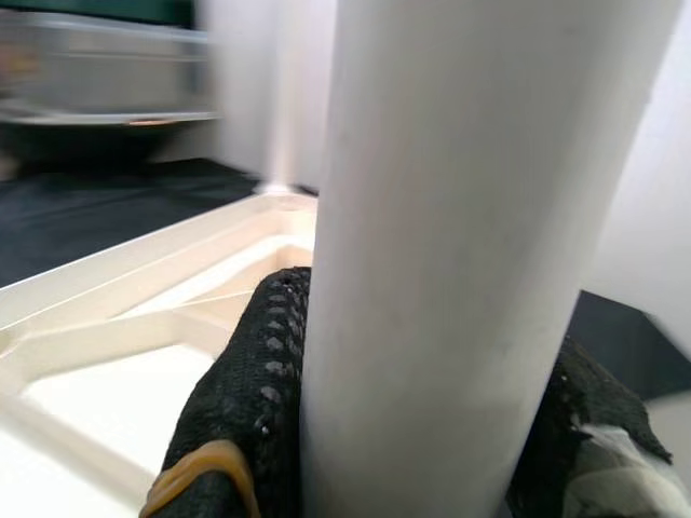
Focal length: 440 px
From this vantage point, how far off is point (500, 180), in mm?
54 mm
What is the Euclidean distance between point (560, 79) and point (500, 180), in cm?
1.3 cm
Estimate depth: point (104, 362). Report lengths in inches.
11.3 in
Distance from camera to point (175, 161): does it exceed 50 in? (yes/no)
no
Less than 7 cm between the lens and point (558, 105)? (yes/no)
yes
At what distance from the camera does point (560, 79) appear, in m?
0.051 m
